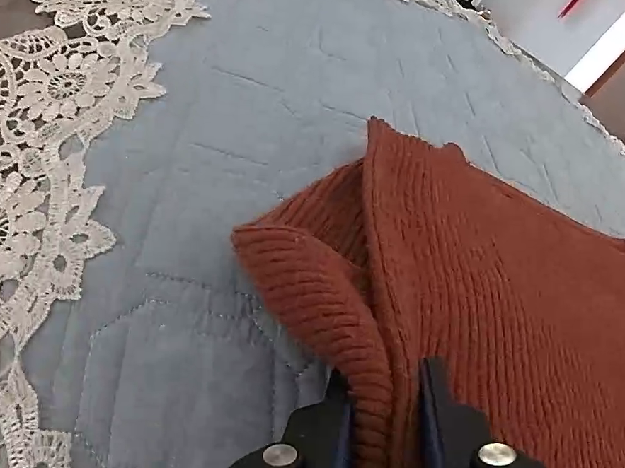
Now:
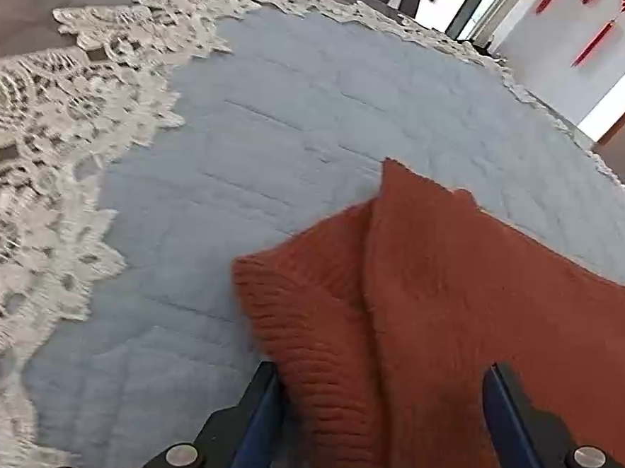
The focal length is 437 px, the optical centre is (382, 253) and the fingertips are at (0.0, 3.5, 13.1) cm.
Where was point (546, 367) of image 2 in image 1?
[538, 322]
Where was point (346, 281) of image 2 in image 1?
[346, 241]
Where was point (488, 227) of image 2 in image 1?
[478, 182]
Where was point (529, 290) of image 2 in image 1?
[519, 245]
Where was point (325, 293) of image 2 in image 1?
[329, 254]
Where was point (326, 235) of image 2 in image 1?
[320, 196]
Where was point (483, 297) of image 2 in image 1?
[474, 254]
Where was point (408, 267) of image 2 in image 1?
[403, 225]
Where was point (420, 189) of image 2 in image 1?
[407, 147]
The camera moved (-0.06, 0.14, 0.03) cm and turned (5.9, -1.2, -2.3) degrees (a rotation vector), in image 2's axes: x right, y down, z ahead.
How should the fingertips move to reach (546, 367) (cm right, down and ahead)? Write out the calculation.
In image 1: (538, 322)
Lens distortion: too large to triangulate
Estimated depth ≈ 17.1 cm
Right of the camera ≈ 6.9 cm
Down from the camera ≈ 4.8 cm
Offset = (right, down, depth) − fingertips = (6.9, 4.8, 17.1) − (0.0, 3.5, 13.1) = (6.9, 1.3, 4.0) cm
Between the fingers? no
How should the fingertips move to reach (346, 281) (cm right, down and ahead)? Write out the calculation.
In image 1: (346, 241)
Lens distortion: small
Corrected for the turn = (346, 241) rotated by (-5.9, 1.2, 2.3) degrees = (355, 285)
Shift in x = 355 − 346 = 9 px, too small to triangulate
Estimated depth ≈ 14.3 cm
Right of the camera = (x − centre x) × depth ÷ focal length = (346 − 382) × 14.3 ÷ 437 = -1.2 cm
Down from the camera = (y − centre y) × depth ÷ focal length = (281 − 253) × 14.3 ÷ 437 = 0.9 cm
Offset = (right, down, depth) − fingertips = (-1.2, 0.9, 14.3) − (0.0, 3.5, 13.1) = (-1.2, -2.6, 1.2) cm
Between the fingers? no
